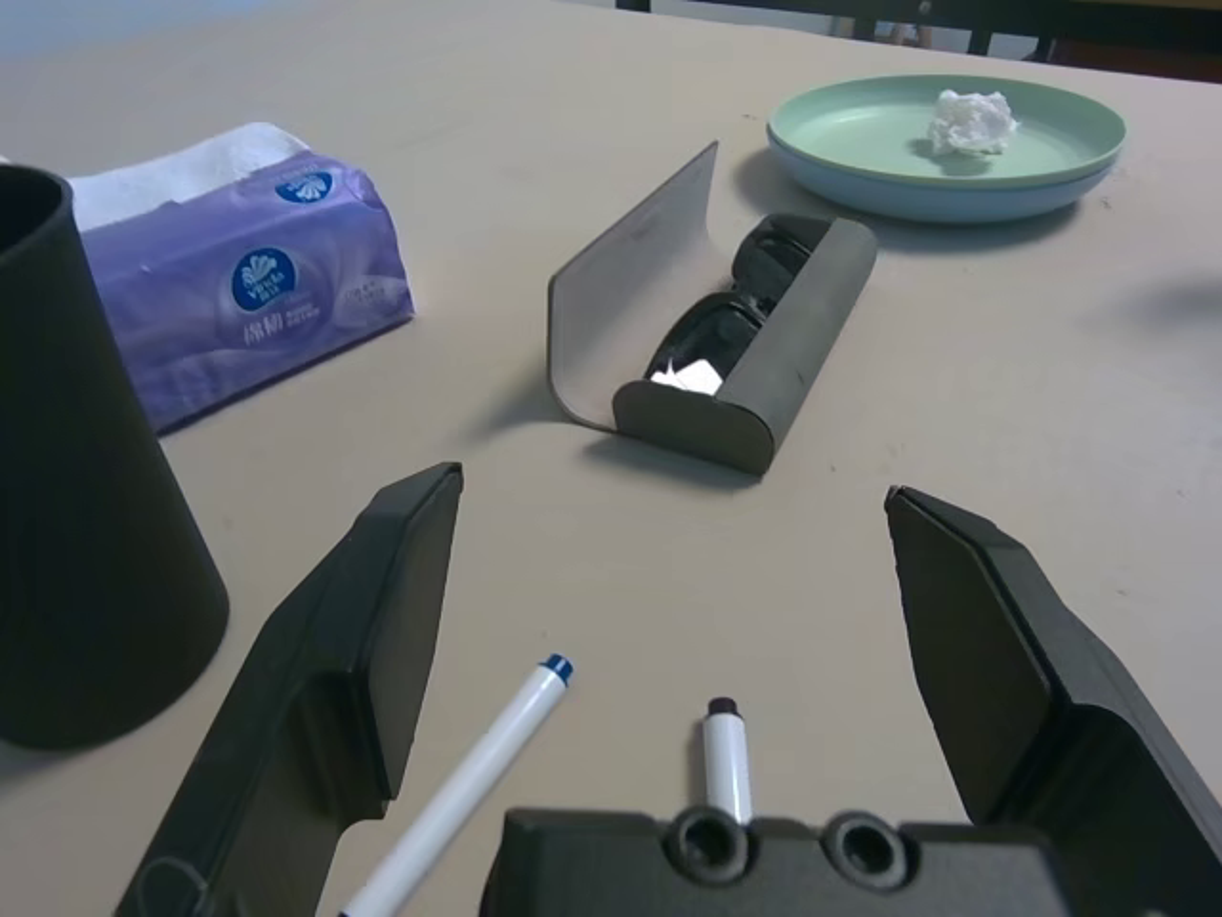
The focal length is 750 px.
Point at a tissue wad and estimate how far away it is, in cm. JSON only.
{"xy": [231, 287], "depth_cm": 27.8}
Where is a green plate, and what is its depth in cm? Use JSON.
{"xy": [863, 125], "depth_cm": 49.2}
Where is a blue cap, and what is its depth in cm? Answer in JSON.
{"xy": [558, 663], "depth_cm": 19.9}
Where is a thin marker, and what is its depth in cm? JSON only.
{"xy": [728, 774], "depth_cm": 17.4}
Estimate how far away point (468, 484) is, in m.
0.260
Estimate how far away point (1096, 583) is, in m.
0.219
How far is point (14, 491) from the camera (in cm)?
14.3
